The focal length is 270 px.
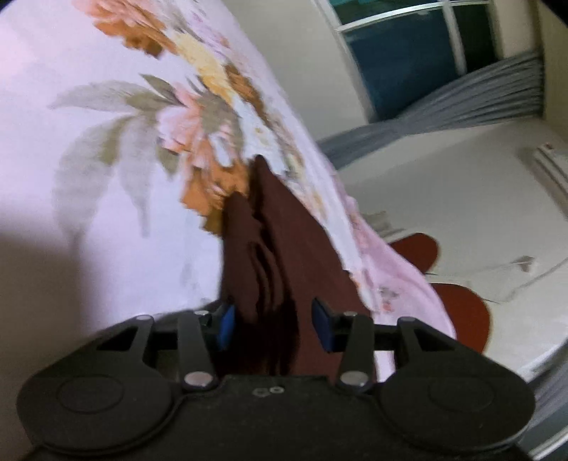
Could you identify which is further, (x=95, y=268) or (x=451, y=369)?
(x=95, y=268)

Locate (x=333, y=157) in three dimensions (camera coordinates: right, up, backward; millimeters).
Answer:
(397, 584, -1787)

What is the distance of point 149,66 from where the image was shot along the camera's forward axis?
0.428ft

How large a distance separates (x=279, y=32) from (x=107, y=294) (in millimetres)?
1666

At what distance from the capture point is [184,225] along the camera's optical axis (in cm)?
13.1

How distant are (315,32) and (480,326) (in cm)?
190.3

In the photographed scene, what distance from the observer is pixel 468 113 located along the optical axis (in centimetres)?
150.1

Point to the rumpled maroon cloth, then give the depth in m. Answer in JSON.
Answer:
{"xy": [280, 241], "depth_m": 0.193}

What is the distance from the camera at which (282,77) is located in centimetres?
142.5

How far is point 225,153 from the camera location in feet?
0.650

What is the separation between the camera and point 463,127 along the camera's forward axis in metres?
1.648

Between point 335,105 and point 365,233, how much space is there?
109.6cm

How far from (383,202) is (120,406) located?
204.4 centimetres

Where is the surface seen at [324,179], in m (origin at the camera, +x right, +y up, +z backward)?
(0.136, 0.177, -0.751)

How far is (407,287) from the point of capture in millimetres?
873

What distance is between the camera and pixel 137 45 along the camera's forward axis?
0.403ft

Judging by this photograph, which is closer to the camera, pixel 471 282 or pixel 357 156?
pixel 471 282
